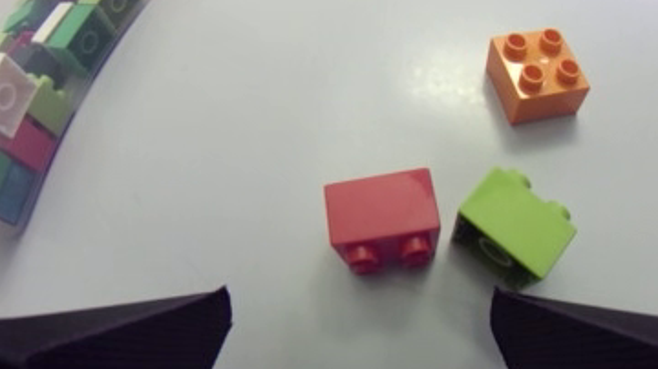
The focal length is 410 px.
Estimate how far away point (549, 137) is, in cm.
15.3
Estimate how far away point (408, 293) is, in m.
0.139
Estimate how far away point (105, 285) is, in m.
0.155
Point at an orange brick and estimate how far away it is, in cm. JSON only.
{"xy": [540, 75], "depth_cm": 13.9}
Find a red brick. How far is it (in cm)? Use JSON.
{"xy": [384, 220], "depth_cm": 11.7}
